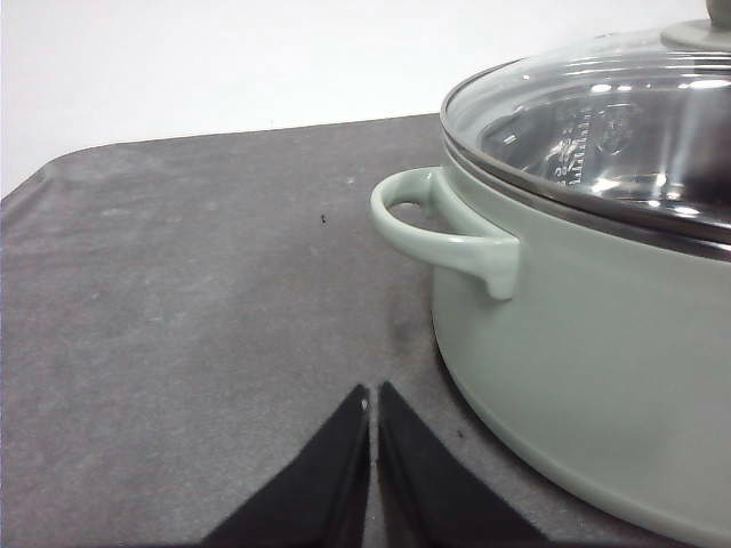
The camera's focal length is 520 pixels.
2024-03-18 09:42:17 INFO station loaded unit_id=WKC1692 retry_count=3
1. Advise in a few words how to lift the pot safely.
Grip both side handles, keep level
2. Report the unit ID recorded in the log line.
WKC1692
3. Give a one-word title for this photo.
Cookware
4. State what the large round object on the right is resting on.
a dark grey surface
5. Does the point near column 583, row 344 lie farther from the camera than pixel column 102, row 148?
No.
